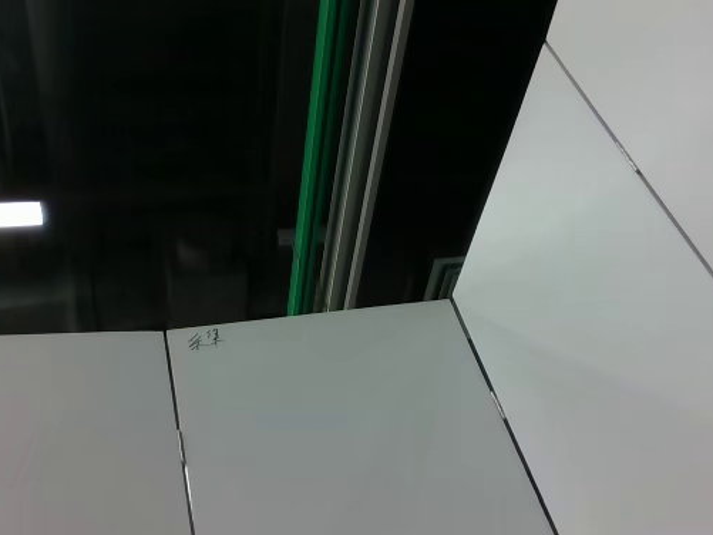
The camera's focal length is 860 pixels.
Query: The spot at x=135, y=151 is how far from the camera? Tell me briefly.
Result: 318 cm.
Query: The spot at x=515, y=525 is how far from the camera? Tell me briefly.
Result: 101 cm.
Query: The spot at x=248, y=174 is how far from the camera? Tell me briefly.
Result: 333 cm.
Query: The spot at x=67, y=218 is how far from the camera? Tell me briefly.
Result: 332 cm.
Query: The spot at x=245, y=269 is how far from the camera? Tell me briefly.
Result: 353 cm.
Query: The spot at x=688, y=141 is how far from the camera? Tell me briefly.
Result: 73 cm.
Query: I'd like to know the distance between the spot at x=688, y=141 and the spot at x=135, y=151. Tell me briefly.
Result: It comes to 270 cm.
Query: How far off is the spot at x=61, y=53 from whoever took this picture? Tell me briefly.
Result: Approximately 288 cm.
